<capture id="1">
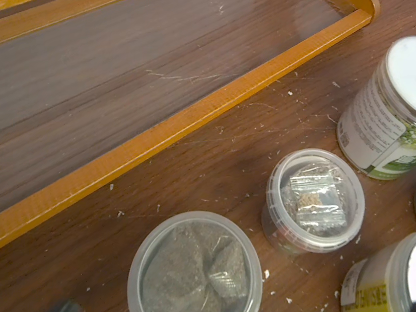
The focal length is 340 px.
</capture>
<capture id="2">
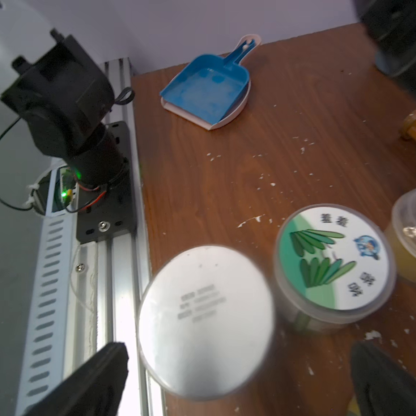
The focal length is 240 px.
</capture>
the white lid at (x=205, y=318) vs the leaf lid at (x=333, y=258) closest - The white lid
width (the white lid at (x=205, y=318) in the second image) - 8.1 centimeters
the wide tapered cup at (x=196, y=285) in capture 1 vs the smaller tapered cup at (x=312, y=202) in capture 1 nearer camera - The wide tapered cup
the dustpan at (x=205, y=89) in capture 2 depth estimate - 43.4 centimeters
